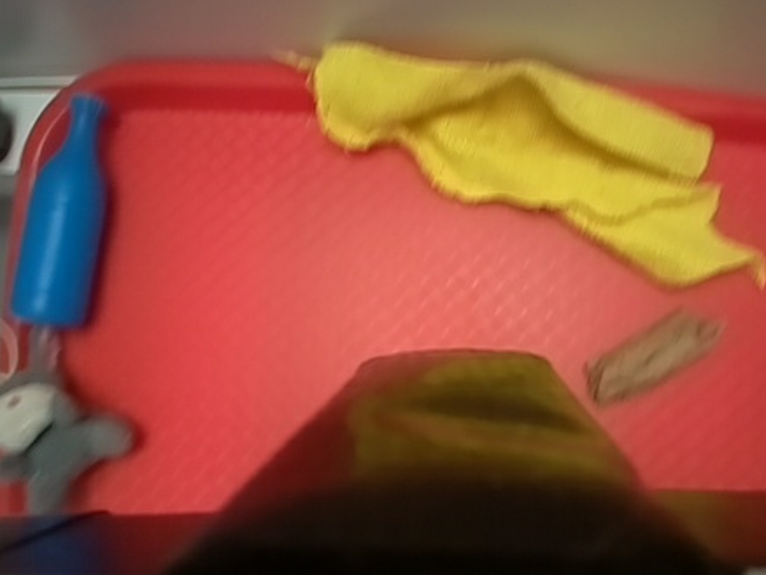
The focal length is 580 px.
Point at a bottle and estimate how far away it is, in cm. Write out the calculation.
Pixel: (60, 248)
Endpoints: (29, 204), (103, 217)
Size in the image = √((103 − 29)² + (217 − 204)²) = 75 px
Physical size ≈ 3.2 cm
Depth = focal length × physical size / size in the image = 580 × 3.2 / 75 = 24.7 cm
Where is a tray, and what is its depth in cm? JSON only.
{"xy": [274, 260], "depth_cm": 26.9}
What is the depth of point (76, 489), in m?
0.268
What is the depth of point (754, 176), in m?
0.266
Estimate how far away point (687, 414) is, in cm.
26.4
